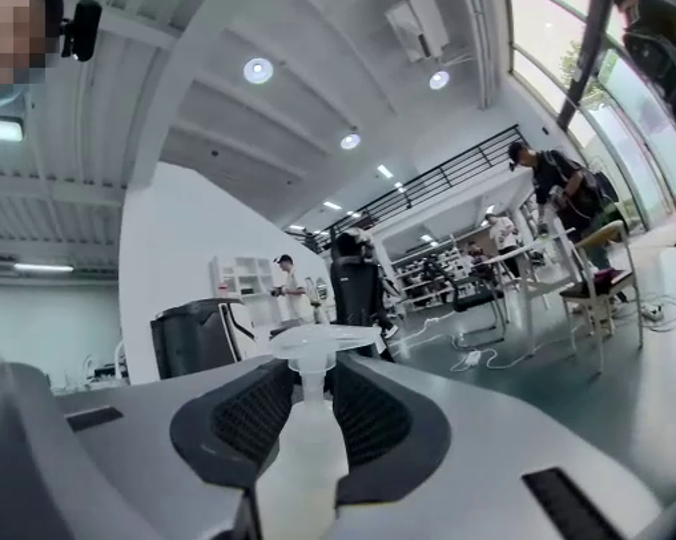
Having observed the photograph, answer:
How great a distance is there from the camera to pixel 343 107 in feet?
15.61

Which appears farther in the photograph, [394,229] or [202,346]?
[394,229]

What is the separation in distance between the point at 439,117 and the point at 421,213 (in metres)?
3.13

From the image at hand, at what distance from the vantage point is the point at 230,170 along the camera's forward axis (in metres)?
5.39

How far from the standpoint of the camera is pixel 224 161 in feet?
16.22

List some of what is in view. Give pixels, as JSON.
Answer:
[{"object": "flat collar", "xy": [306, 373]}]

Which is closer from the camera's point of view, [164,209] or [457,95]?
[164,209]

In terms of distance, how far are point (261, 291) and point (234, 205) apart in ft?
5.85

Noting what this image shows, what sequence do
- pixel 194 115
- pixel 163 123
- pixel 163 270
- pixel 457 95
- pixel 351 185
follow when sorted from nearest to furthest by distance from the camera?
pixel 163 123 < pixel 163 270 < pixel 194 115 < pixel 457 95 < pixel 351 185

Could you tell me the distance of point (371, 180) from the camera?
6.81 metres

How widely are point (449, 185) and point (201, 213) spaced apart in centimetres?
602.9

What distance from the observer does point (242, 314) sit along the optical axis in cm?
161.5

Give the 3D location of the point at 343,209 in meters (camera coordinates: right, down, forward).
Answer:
(0.270, -2.441, 7.882)

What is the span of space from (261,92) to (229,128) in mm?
1289

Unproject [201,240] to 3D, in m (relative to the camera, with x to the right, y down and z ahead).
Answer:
(-2.054, -0.434, 2.589)

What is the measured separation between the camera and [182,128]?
3.36 meters

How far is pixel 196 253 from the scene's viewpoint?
8.040 ft

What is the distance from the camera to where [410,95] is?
458.1 cm
